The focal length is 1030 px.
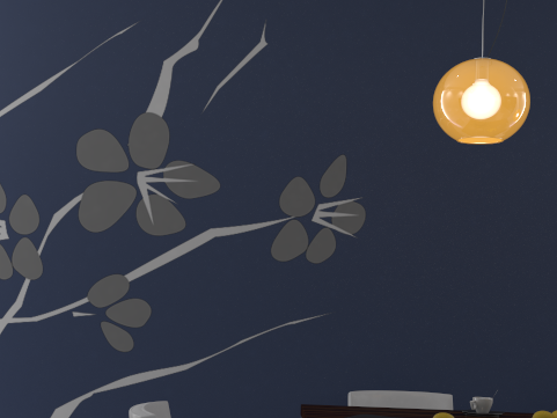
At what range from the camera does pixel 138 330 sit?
536cm

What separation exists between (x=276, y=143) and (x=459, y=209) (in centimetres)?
102

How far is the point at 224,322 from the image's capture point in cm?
537

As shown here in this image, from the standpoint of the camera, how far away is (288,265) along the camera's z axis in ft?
17.7

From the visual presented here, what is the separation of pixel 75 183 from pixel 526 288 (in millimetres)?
2433

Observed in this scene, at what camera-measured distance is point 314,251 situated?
17.8 ft

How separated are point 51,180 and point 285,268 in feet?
4.35

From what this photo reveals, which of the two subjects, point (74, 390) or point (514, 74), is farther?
point (74, 390)

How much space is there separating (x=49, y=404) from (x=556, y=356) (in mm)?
2666

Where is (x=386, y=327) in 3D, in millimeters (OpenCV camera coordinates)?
(563, 620, 5388)

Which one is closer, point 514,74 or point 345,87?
point 514,74

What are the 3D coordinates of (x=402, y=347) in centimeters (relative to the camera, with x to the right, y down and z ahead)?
(65, 73, 538)

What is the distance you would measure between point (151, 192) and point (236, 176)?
0.46 m

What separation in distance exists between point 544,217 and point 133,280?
218cm

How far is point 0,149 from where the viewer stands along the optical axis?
5426mm

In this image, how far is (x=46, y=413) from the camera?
5.31m

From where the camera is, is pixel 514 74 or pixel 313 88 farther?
pixel 313 88

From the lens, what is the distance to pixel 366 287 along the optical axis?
17.7ft

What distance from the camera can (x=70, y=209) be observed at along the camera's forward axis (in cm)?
540

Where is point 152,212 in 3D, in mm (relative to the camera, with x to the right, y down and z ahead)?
(-668, 19, 5412)

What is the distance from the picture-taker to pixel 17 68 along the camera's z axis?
5464mm
